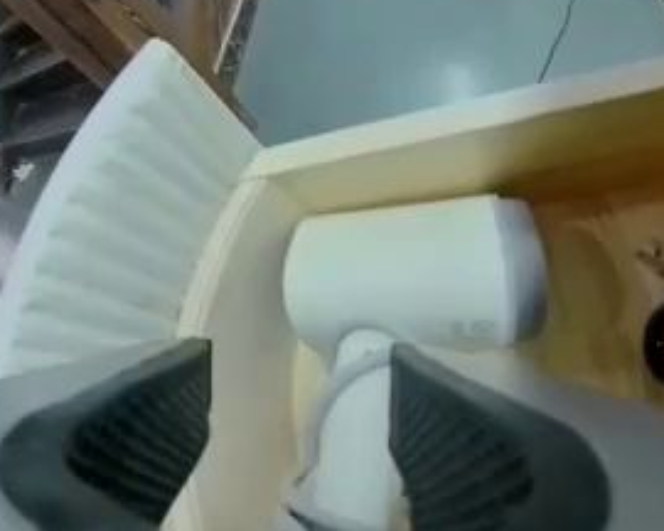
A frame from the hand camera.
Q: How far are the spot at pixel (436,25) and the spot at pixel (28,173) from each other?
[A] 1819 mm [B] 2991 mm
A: A
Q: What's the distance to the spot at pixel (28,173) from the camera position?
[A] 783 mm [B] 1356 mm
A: B
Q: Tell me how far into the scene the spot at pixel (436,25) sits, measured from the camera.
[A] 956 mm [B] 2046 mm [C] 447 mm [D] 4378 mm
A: A
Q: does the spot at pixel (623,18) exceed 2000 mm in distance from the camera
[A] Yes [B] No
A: B
